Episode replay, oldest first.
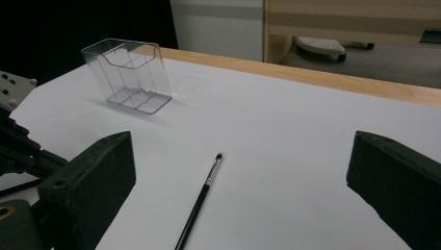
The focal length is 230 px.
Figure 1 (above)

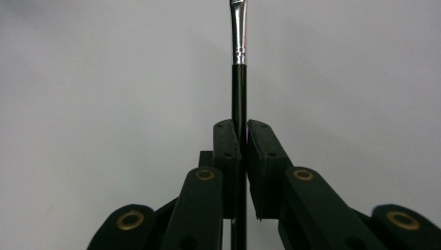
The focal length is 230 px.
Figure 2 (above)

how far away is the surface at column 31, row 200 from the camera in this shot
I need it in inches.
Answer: 6.0
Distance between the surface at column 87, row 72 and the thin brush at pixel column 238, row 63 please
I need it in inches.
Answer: 5.8
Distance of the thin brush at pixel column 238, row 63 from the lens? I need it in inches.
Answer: 3.6
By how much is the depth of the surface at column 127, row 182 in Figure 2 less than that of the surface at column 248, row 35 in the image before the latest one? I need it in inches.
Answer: 53.5
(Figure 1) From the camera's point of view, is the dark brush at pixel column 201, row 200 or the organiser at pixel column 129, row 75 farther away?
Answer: organiser
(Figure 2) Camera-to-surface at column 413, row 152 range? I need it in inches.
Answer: 5.6
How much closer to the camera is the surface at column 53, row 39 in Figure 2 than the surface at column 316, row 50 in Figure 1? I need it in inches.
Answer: 60.7
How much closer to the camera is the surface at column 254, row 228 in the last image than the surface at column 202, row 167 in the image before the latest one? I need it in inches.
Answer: 6.2
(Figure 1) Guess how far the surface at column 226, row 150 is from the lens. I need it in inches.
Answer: 12.0
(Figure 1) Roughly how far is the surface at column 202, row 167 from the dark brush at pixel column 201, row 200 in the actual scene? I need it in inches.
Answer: 1.9
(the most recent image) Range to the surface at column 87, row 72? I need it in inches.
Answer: 7.1
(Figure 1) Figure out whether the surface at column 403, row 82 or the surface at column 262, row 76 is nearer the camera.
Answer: surface at column 262, row 76
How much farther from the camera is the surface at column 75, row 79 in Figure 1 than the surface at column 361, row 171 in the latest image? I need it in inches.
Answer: 15.2
